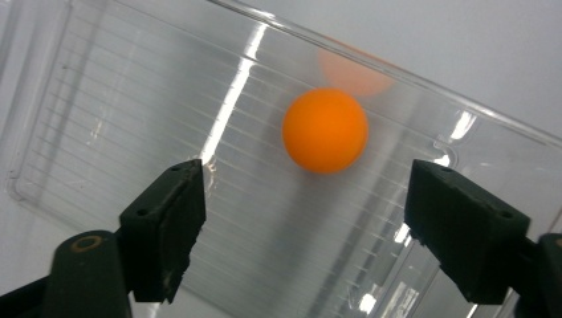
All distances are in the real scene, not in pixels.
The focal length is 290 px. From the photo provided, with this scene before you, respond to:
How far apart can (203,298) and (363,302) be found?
0.335 ft

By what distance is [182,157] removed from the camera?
0.593 feet

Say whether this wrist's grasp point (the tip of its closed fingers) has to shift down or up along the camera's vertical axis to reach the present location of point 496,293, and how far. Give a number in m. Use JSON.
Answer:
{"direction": "down", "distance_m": 0.026}

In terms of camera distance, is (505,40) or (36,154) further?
(36,154)

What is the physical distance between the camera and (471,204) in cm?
7.2

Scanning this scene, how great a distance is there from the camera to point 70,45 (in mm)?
188

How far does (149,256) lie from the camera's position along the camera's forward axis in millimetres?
67

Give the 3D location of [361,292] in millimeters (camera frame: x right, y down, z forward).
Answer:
(47, 79, 170)

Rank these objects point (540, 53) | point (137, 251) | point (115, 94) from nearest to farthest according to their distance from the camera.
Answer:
1. point (137, 251)
2. point (540, 53)
3. point (115, 94)

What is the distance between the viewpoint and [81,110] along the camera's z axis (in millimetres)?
191

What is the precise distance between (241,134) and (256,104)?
0.066 feet

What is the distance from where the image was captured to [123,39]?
0.593ft

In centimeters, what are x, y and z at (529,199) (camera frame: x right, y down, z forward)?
(13.2, 2.1, 15.2)

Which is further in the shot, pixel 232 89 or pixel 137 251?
pixel 232 89

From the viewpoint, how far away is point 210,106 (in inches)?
6.88

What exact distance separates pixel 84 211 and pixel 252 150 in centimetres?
12.9

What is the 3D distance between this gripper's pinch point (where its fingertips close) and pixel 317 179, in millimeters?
56

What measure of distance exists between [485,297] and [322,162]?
0.075m

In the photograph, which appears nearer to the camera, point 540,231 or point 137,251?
point 137,251

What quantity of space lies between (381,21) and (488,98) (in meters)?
0.070

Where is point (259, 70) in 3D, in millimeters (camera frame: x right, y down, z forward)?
(-13, -52, 169)

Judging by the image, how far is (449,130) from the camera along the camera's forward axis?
6.12 inches

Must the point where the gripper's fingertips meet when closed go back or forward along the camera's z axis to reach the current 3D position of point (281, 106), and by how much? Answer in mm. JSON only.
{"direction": "forward", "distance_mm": 54}

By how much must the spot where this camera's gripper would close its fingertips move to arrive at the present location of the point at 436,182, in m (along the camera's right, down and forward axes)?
(0.037, -0.001, -0.028)

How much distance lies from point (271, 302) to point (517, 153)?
0.164 metres

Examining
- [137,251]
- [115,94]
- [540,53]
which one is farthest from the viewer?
[115,94]

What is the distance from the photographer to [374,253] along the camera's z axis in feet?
0.546
